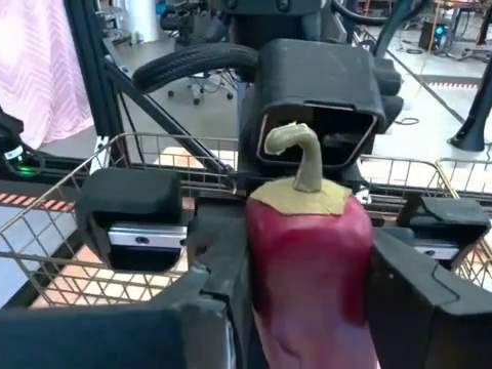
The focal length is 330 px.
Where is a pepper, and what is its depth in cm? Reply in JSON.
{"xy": [308, 221], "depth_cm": 8.3}
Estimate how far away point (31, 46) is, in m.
2.25
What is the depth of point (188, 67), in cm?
17.0
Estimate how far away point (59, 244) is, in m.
0.48
